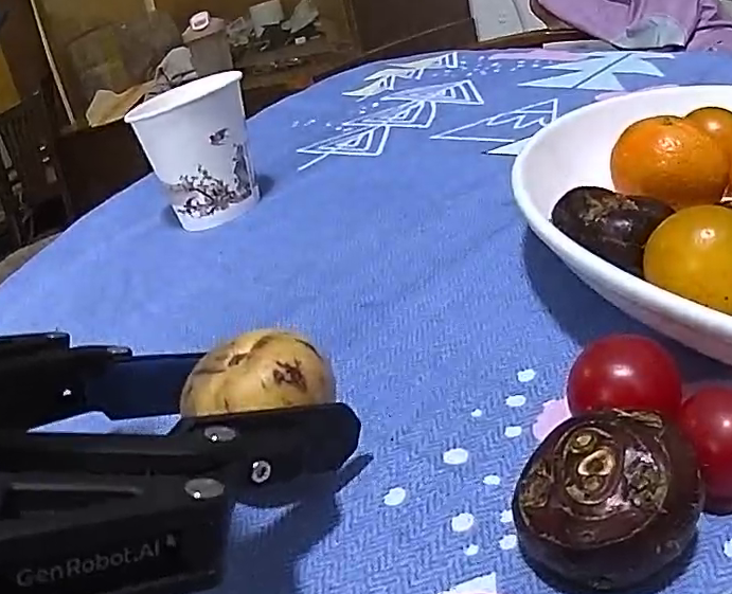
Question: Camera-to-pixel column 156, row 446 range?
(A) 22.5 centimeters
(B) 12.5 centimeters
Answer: B

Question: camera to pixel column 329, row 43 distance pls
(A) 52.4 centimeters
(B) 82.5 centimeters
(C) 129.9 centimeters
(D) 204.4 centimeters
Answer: C

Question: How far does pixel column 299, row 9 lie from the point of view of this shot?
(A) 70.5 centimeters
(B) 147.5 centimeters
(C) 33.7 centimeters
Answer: B

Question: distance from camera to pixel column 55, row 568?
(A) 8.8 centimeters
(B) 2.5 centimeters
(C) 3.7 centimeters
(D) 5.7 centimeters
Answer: A

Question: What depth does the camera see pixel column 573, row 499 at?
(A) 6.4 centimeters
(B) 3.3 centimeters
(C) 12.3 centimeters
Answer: C

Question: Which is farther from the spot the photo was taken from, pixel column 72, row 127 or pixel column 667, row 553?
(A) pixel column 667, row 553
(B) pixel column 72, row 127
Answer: B

